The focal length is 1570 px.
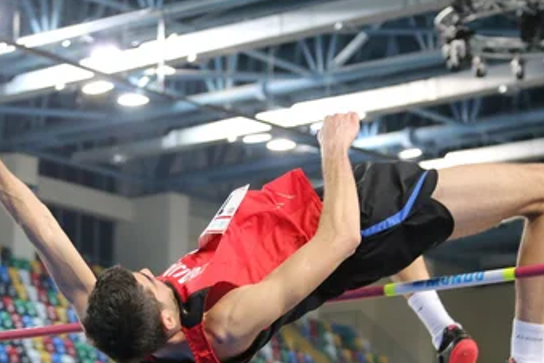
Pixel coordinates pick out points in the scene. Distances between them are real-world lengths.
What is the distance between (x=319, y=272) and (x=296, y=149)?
701 inches

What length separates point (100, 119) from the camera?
21389mm

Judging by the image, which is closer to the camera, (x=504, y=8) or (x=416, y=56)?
(x=504, y=8)

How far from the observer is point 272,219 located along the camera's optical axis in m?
4.41

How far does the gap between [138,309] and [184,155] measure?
20832 mm

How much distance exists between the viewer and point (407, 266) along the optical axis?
15.3 feet

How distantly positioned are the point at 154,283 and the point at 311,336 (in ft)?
71.0

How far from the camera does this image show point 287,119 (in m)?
19.8

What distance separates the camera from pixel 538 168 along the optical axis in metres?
4.67

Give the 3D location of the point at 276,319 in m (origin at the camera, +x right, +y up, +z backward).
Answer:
(0.01, -0.36, -4.15)

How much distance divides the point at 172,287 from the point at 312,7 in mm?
12493

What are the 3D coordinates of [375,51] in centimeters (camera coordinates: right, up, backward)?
(128, 160, -1956)

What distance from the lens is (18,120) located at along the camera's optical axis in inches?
879

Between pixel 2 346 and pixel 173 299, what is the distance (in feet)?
51.8

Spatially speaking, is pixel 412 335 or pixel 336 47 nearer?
pixel 336 47

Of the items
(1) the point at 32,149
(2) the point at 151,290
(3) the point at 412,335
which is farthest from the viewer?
(3) the point at 412,335

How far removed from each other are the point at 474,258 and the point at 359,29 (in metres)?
13.1

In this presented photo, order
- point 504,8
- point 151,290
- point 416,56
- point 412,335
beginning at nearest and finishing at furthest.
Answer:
1. point 151,290
2. point 504,8
3. point 416,56
4. point 412,335

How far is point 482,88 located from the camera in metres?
18.4

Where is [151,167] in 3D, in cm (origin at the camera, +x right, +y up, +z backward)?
(-191, 23, -2482)

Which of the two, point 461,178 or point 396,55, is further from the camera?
point 396,55

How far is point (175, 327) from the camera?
415 centimetres

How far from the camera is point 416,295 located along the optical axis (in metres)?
5.29
